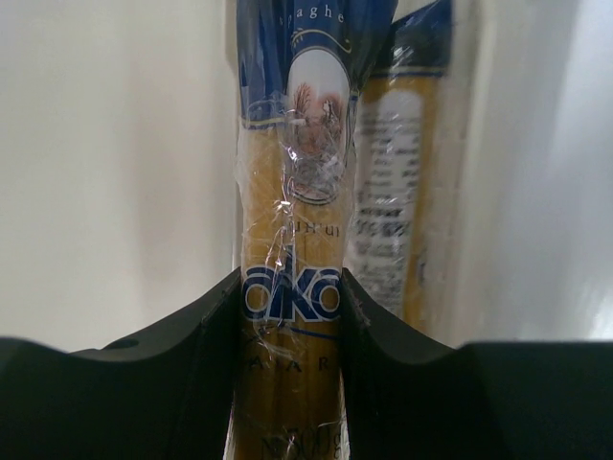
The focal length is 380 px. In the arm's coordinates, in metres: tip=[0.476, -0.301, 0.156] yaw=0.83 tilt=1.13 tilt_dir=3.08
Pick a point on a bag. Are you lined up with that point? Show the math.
Bag: at (290, 192)
Where the gripper would land if lowered straight down: (415, 257)
Offset right in the image ≈ 0.023 m (measured parallel to the ground, though from here the point appears left of the landing spot)
Offset up in the image ≈ 0.032 m
Image right, in the arm's axes = (cos(yaw), sin(yaw)) = (cos(0.83), sin(0.83)) = (0.675, 0.738)
Image up, in the arm's axes = (-sin(yaw), cos(yaw)) = (-0.738, 0.675)
Move = offset right × image right + offset up × image up = 0.023 × (0.675, 0.738) + 0.032 × (-0.738, 0.675) = (-0.008, 0.039) m
Goal = tip + move = (0.476, -0.301) + (-0.008, 0.039) = (0.468, -0.262) m
Distance to move = √((-0.008)² + 0.039²) = 0.040 m
Lined up (within 0.02 m)? 0.040 ≥ 0.02, so no
